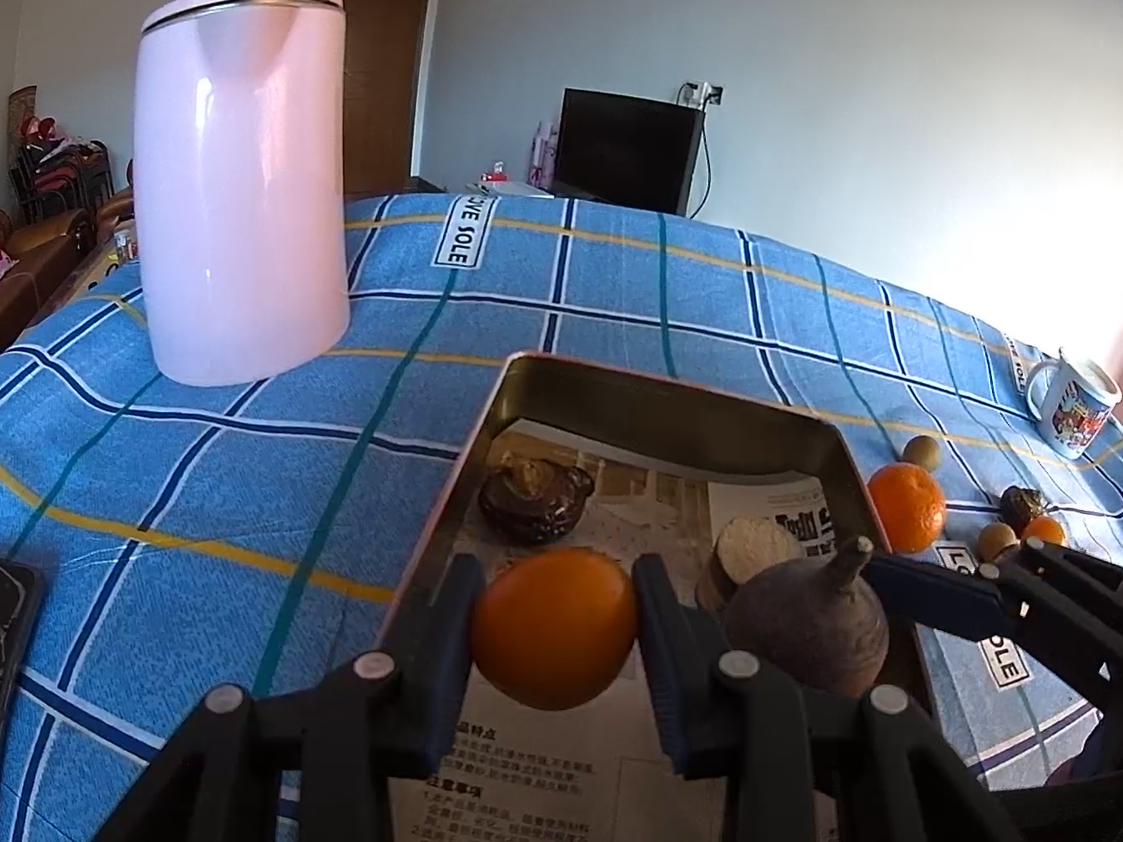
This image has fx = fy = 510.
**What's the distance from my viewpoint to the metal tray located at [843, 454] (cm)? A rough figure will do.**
19

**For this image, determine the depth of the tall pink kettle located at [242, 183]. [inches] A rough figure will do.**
7

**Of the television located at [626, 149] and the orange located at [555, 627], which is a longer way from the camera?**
television

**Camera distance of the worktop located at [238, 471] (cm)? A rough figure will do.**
19

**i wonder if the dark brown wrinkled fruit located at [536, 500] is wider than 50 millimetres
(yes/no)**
no

